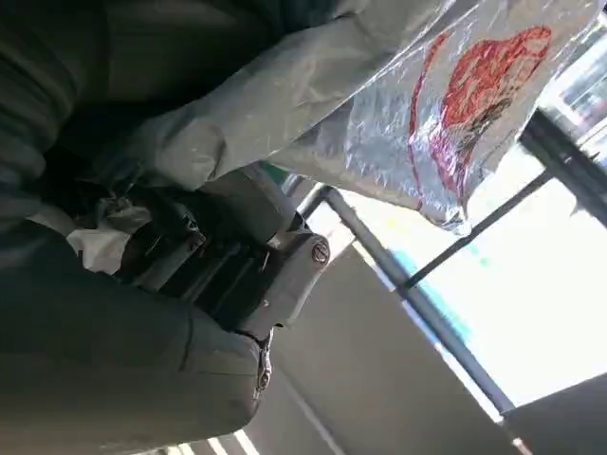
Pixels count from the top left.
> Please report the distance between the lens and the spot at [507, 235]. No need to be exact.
about 2.5 m
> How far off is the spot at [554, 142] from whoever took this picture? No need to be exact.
about 2.2 m
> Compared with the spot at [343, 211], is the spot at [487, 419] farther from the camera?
no
